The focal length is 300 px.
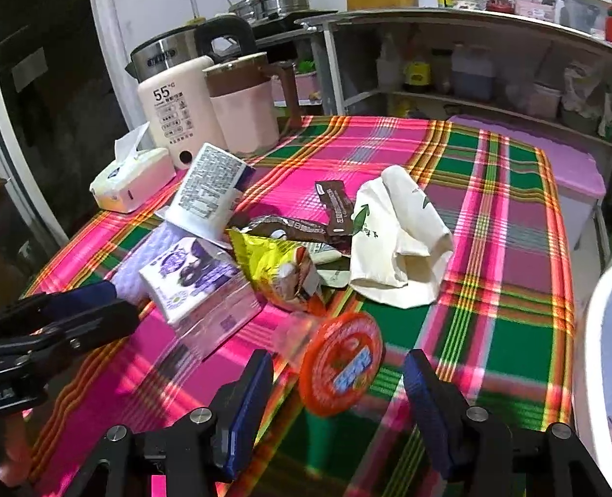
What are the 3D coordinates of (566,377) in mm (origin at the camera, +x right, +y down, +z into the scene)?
(132, 62, 98)

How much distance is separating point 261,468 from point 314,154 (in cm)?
32.1

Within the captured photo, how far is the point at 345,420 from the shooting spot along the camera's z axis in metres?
0.121

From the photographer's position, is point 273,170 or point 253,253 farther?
point 273,170

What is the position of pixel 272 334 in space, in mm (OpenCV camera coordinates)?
(-20, 49, 166)

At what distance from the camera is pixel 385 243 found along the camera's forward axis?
17.3 centimetres

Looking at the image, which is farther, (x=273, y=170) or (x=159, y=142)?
(x=159, y=142)

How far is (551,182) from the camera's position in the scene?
22.9 centimetres

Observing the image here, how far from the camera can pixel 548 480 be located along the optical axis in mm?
36

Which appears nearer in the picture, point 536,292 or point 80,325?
point 80,325

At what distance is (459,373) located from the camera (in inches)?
4.82

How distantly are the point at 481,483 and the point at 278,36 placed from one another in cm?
112.5

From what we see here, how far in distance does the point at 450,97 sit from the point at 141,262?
1.114 m

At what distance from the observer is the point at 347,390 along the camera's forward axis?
0.119m

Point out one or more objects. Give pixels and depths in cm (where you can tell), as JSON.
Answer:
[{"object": "orange lid", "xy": [341, 362], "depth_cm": 11.4}, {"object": "cup", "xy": [209, 188], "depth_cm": 19.8}, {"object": "lined bin", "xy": [597, 325]}, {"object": "carton", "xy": [192, 276], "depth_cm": 16.8}, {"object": "paper bag", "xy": [402, 242], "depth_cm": 16.0}, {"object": "yellow wrapper", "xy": [270, 267], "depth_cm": 15.2}]

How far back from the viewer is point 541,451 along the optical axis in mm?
48

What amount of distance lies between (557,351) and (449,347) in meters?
0.065

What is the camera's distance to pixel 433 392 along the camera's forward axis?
7.9 cm
